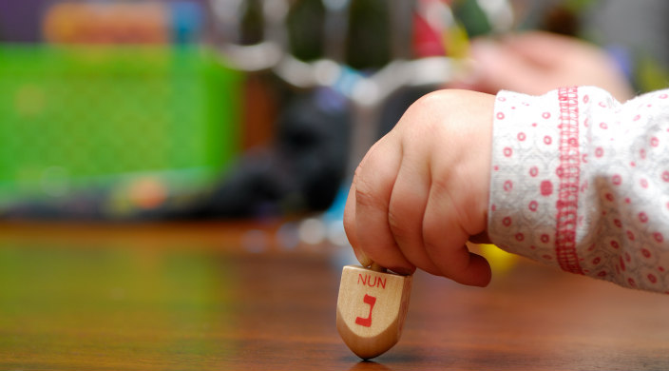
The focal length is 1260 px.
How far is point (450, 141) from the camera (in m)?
0.38
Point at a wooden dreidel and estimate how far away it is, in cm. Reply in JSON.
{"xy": [372, 309], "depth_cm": 39.1}
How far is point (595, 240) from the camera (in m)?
0.37
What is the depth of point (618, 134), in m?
0.37
